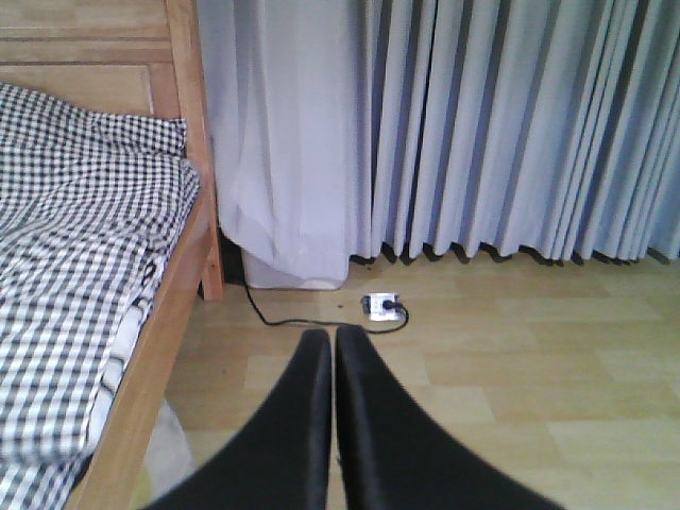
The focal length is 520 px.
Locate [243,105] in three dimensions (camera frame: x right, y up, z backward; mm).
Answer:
(-242, 361, -1513)

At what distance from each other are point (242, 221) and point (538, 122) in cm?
97.5

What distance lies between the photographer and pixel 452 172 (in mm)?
1742

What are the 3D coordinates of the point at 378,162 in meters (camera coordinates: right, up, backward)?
(0.164, 0.224, -1.698)

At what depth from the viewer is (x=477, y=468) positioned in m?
0.067

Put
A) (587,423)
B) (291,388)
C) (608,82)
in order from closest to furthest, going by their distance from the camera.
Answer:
(291,388) < (587,423) < (608,82)

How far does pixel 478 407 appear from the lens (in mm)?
1323

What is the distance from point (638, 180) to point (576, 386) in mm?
786

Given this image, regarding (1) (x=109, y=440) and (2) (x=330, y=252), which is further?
(2) (x=330, y=252)

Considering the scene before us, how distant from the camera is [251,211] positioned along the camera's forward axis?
1568mm

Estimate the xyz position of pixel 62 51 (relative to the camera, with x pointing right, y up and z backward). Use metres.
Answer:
(-0.656, 0.444, -1.308)

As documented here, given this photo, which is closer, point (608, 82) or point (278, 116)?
point (278, 116)

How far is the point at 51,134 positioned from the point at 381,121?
0.912m

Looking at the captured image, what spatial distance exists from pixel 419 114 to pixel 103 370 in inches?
48.29

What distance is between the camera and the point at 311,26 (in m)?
1.425

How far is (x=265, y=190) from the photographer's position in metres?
1.558

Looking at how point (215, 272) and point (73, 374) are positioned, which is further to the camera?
point (215, 272)

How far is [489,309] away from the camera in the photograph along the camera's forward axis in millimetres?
1680

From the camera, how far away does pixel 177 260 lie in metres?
1.141

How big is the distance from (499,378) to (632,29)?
1095 mm

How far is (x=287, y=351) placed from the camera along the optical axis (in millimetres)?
1489

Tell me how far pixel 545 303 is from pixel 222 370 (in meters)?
1.042

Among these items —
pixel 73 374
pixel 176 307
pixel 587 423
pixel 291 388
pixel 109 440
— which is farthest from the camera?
pixel 587 423
